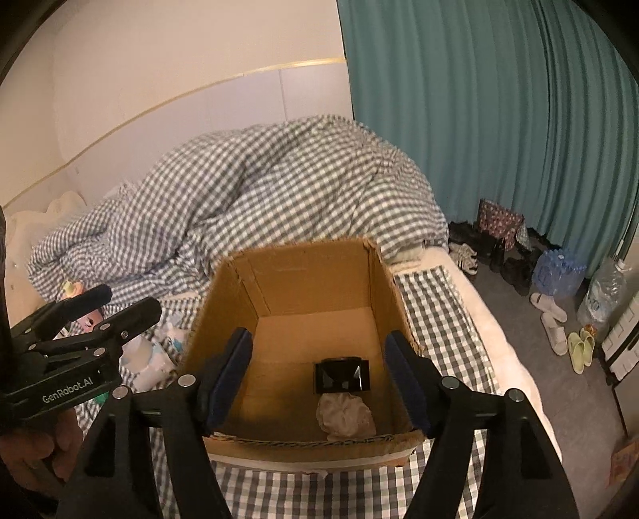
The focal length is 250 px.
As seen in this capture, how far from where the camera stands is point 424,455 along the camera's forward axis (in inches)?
8.35

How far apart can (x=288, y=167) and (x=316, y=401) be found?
0.42 m

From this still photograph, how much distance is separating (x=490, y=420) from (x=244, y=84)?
1.37 metres

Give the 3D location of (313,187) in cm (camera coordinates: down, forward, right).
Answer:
(-14.9, 44.1, -1.0)

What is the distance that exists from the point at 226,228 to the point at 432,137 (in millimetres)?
1304

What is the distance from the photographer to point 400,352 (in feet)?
0.33

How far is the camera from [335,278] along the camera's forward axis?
15.09 inches

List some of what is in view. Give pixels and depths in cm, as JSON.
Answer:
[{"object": "white cloth", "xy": [345, 416], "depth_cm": 25.0}, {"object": "cardboard box", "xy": [304, 275], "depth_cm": 38.0}]

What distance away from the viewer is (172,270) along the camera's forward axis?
1.752 feet

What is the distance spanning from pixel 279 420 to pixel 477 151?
1.71m

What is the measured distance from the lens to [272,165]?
1.575 feet

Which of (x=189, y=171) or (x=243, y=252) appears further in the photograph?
(x=189, y=171)

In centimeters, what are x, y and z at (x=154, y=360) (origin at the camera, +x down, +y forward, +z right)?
(17.4, 36.5, -31.0)

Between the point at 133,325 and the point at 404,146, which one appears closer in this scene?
the point at 133,325

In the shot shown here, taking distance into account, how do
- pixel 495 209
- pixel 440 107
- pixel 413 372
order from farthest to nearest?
pixel 495 209 > pixel 440 107 > pixel 413 372

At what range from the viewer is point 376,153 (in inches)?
19.42

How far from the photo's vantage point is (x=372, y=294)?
1.262ft

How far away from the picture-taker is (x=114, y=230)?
42.7 centimetres
